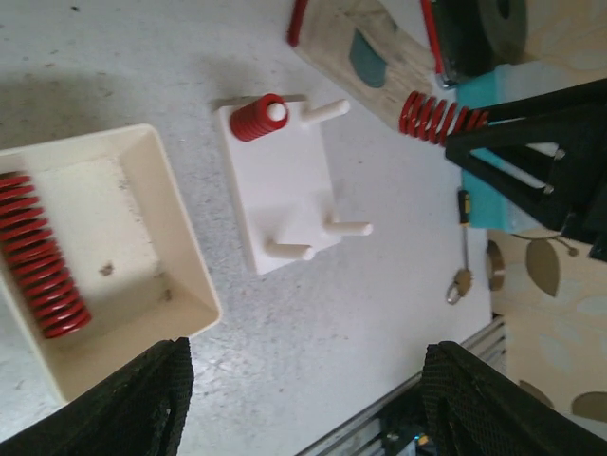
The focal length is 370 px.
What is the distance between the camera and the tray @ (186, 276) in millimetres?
About 286mm.
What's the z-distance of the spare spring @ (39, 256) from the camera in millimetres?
About 231mm.
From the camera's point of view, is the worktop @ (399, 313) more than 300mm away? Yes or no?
Yes.
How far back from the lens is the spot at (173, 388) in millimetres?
About 82mm.
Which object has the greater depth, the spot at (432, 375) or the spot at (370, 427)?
The spot at (370, 427).
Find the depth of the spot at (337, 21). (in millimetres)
About 435mm.
